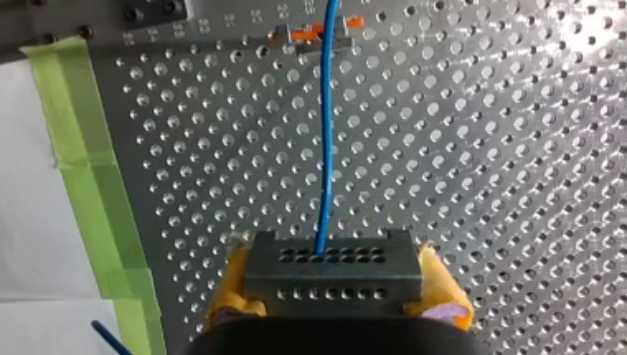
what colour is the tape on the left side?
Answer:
Light green
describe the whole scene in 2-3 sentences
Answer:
A wrist camera looks down at a grey metal surface full of holes, with a dark slotted block at the bottom between two yellow-orange pads. A blue cable runs up from the block past a small orange and grey part near the top. On the left, green tape runs along the edge of a white area, with a short piece of blue cable at the bottom.
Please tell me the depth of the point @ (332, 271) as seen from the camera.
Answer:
0.112 m
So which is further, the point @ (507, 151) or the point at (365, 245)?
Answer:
The point @ (507, 151)
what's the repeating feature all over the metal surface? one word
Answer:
Holes
